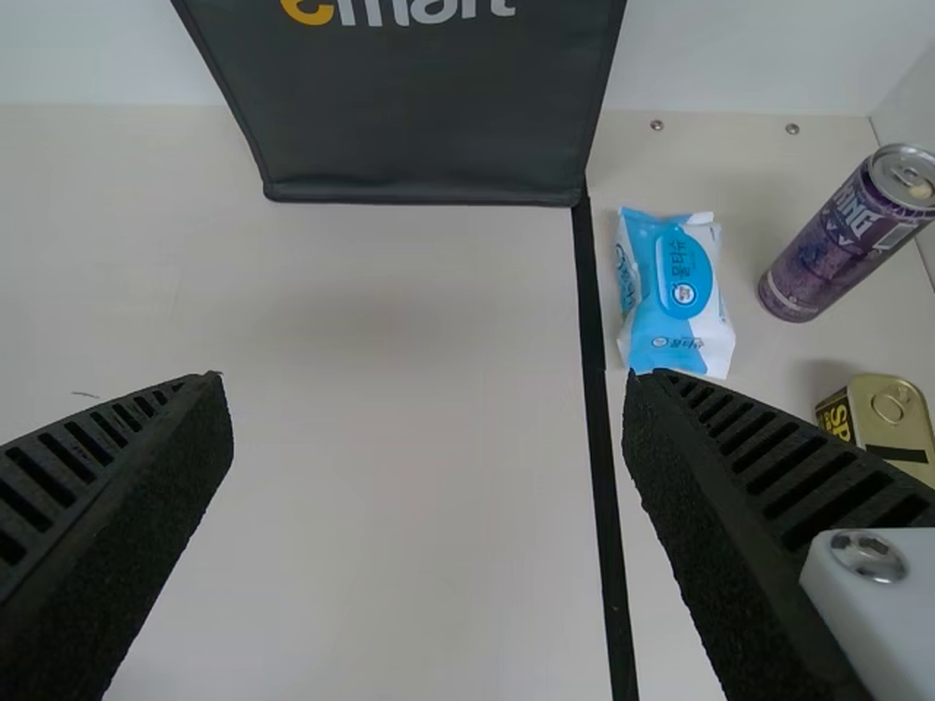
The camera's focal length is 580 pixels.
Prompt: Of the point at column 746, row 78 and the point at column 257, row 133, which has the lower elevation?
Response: The point at column 746, row 78.

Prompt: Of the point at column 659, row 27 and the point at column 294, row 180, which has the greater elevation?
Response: The point at column 659, row 27.

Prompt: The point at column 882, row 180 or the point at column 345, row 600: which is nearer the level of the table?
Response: The point at column 345, row 600.

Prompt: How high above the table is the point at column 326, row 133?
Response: 8.1 centimeters.

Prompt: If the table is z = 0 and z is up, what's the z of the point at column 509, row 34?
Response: 17.4 centimeters.

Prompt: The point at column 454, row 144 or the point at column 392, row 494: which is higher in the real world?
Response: The point at column 454, row 144.

